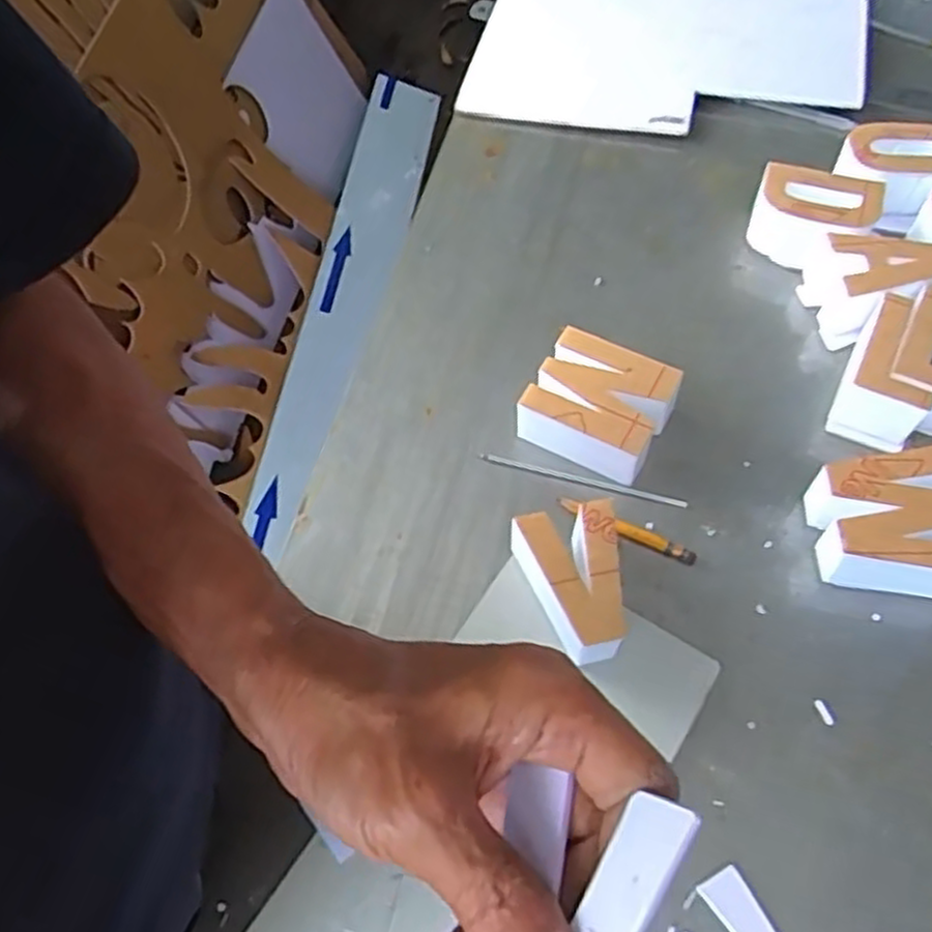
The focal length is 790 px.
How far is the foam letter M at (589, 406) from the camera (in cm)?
52.0
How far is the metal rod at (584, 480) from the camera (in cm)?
51.8
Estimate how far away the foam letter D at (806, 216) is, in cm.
58.3
